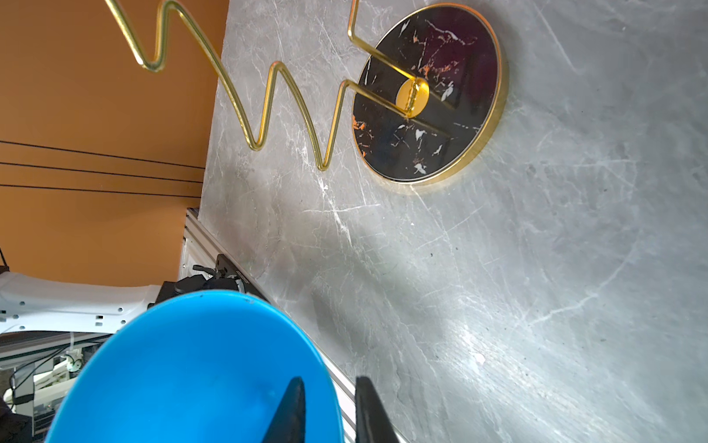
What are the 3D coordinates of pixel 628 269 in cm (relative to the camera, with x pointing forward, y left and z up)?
(21.3, -18.2, -3.0)

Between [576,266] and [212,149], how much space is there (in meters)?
0.65

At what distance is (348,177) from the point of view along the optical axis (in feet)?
1.23

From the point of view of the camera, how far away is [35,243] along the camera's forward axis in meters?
0.53

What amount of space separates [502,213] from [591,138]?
75mm

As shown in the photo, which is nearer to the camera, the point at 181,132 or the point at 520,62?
the point at 520,62

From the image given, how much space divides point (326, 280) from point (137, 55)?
0.31 metres

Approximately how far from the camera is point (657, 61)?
205mm

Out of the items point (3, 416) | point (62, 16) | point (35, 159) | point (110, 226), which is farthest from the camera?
point (110, 226)

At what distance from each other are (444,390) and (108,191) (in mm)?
713

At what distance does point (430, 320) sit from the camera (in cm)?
30.0

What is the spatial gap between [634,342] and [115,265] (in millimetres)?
861

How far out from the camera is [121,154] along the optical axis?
0.58 m

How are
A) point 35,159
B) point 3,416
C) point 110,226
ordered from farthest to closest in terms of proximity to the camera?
point 110,226 → point 35,159 → point 3,416

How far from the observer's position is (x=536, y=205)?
24.5 centimetres

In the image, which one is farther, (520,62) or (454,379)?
(454,379)

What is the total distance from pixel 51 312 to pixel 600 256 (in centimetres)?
59.8

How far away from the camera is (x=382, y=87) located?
31.6 centimetres

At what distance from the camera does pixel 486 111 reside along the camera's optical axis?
25.0cm

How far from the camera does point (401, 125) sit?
30.0cm

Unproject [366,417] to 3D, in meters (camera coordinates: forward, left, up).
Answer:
(0.074, -0.003, -0.046)

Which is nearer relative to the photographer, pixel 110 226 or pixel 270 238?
pixel 270 238

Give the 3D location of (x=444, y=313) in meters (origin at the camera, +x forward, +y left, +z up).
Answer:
(0.291, -0.086, -0.083)
